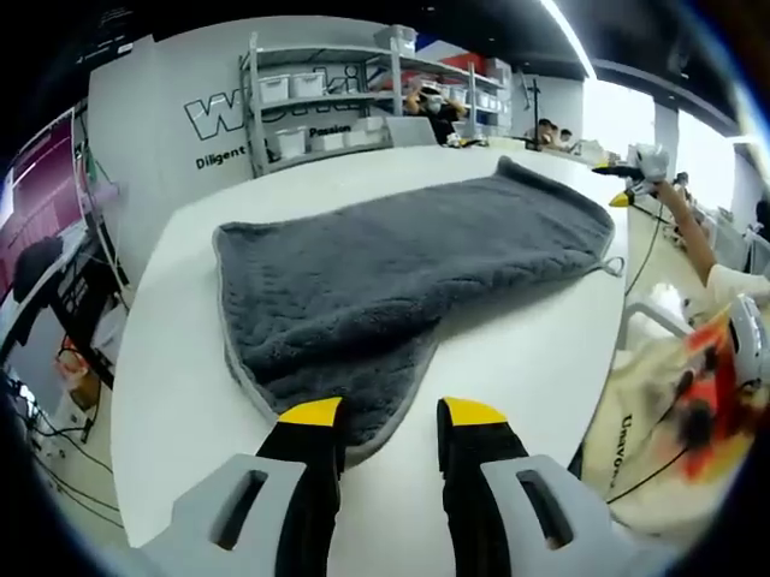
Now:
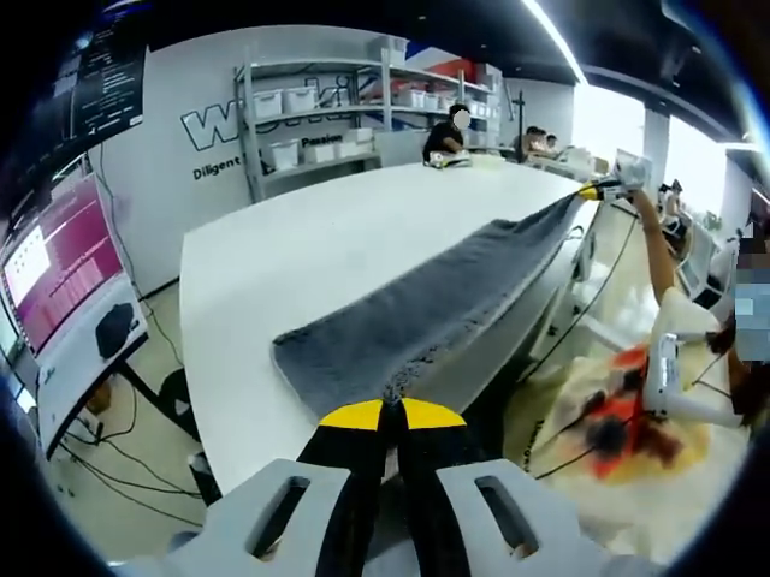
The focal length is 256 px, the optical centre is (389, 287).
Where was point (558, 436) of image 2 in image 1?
[653, 432]
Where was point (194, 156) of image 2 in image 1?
[197, 145]
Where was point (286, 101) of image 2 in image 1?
[293, 86]
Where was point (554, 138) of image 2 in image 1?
[567, 133]
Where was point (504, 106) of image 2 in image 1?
[516, 98]
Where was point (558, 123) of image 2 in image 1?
[569, 118]
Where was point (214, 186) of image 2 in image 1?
[218, 176]
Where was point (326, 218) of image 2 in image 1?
[336, 178]
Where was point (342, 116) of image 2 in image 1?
[350, 106]
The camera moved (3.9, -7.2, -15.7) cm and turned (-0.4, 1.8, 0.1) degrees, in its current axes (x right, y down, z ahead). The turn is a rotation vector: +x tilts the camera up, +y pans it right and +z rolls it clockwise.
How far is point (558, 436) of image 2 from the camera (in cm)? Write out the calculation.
Match in image 1: (653, 432)
Lens distortion: too large to triangulate
Depth ~ 30.6 cm
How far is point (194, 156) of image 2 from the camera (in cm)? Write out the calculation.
Match in image 1: (197, 145)
Lens distortion: too large to triangulate
Depth ~ 172.7 cm
